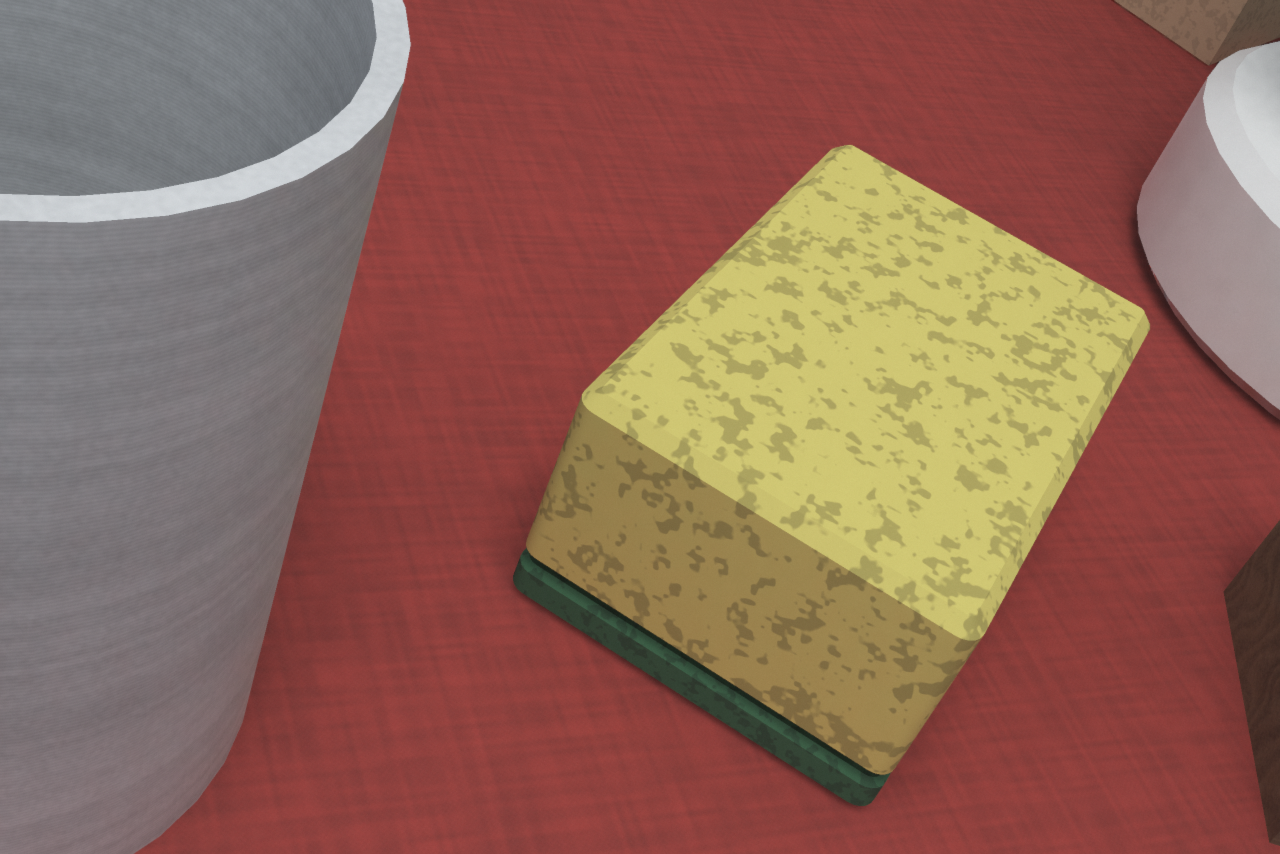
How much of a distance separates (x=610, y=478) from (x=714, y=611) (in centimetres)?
2.1

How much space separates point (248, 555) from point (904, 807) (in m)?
0.101

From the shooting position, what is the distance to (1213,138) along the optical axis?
33.0 cm

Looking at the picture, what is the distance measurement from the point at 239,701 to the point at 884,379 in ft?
0.306

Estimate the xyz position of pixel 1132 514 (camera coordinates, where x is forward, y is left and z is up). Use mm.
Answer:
(290, -81, -14)

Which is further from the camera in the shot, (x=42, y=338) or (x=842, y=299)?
(x=842, y=299)

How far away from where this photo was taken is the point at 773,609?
21.6 centimetres

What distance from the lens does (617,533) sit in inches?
8.73

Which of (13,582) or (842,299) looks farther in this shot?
(842,299)

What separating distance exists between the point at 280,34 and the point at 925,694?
0.106 metres

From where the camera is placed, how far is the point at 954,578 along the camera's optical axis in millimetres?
209

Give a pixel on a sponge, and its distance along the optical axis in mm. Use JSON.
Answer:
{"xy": [829, 465], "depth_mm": 217}

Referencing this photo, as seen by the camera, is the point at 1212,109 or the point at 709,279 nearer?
the point at 709,279

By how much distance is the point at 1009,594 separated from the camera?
267mm

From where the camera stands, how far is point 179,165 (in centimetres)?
19.3

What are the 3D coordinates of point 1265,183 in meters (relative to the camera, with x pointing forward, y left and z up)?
(0.317, -0.113, 0.044)

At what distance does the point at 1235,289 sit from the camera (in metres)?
0.321

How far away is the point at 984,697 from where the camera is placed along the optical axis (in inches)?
9.81
